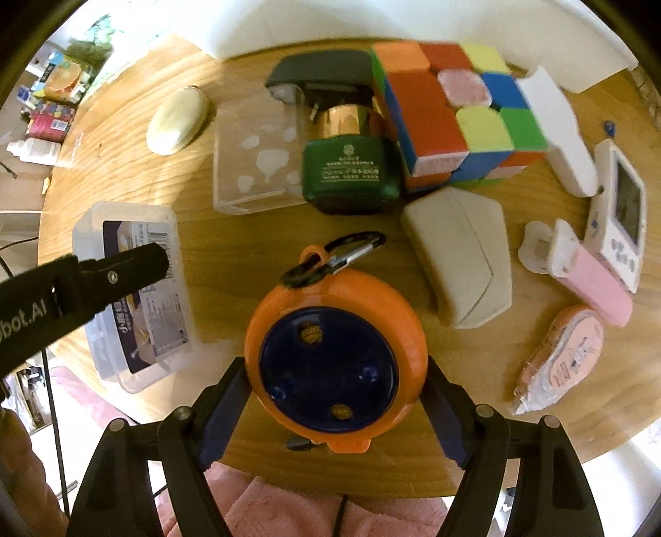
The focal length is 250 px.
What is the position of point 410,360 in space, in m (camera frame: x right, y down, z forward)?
(0.027, 0.025, 0.087)

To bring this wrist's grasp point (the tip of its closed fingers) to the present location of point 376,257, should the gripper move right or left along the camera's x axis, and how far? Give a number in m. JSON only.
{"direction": "right", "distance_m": 0.020}

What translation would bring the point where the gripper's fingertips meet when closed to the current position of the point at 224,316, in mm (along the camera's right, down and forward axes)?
(-66, -22, 10)

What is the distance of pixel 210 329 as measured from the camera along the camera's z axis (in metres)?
0.142

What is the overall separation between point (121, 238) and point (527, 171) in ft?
0.654

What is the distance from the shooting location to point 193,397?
15.2 centimetres

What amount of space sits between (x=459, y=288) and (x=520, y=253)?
0.181 feet

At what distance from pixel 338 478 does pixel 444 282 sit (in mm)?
146

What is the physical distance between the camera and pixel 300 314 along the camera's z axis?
91 millimetres

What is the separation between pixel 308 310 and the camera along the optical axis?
0.090m

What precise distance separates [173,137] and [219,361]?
14.7 centimetres

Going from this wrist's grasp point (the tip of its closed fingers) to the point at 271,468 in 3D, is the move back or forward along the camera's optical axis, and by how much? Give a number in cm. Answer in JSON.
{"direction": "forward", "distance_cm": 2.0}

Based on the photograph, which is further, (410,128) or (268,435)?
(268,435)

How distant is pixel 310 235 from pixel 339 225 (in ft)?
0.051

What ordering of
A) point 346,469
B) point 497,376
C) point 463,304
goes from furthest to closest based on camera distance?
point 346,469, point 497,376, point 463,304

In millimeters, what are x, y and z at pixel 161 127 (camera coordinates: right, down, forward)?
(-115, -110, 114)

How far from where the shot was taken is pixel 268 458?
148 mm

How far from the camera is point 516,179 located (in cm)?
10.5

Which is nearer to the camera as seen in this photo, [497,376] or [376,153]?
[376,153]

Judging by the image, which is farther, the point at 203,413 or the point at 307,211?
the point at 307,211

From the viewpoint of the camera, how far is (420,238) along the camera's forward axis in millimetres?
96

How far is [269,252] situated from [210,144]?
86 mm

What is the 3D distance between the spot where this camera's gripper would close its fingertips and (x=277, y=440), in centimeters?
7.3

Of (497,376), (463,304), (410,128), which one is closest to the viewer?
(410,128)

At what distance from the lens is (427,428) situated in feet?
0.422

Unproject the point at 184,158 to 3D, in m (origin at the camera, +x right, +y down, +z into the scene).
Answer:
(-0.101, -0.090, 0.133)

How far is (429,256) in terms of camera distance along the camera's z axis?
0.096 metres
